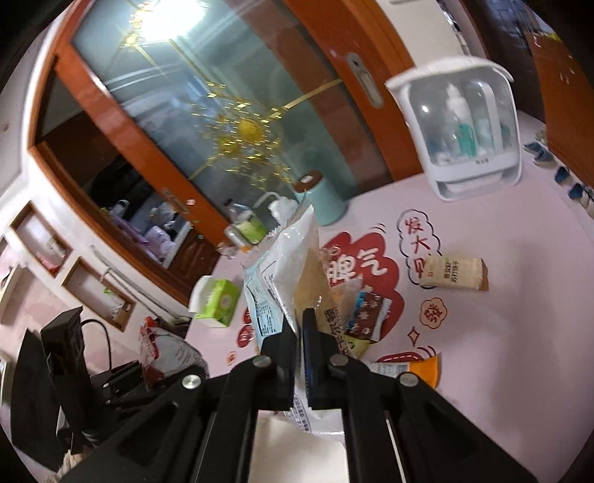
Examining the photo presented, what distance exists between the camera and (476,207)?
38.0cm

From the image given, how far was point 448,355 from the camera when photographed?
0.872 feet

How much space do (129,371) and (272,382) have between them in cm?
21.4

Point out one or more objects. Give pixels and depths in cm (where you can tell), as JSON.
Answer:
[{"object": "pink table", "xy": [501, 334]}, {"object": "dark wrapped snack", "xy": [367, 312], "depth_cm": 38.0}, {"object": "long cracker pack", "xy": [454, 273], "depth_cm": 32.6}, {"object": "orange packet", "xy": [420, 371]}]

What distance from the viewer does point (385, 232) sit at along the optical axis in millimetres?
501

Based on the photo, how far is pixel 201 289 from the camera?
1.999ft

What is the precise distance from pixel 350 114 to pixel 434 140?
0.260 meters

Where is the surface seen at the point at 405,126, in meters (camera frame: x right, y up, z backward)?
(0.285, 0.341, -0.479)

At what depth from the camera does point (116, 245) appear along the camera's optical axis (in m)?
1.057

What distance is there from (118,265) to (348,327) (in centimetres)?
163.7

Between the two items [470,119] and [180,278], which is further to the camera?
[180,278]

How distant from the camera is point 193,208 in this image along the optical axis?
82.6cm

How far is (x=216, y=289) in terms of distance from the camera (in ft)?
2.074

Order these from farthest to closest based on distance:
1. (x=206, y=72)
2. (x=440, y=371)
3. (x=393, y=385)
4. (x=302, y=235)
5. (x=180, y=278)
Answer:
(x=180, y=278) > (x=206, y=72) > (x=440, y=371) > (x=302, y=235) > (x=393, y=385)

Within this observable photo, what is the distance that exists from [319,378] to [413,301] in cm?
34.9

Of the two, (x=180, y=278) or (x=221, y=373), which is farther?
(x=180, y=278)

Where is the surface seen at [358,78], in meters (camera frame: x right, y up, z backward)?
(0.148, 0.434, -0.416)

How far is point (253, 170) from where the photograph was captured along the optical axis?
2.266ft
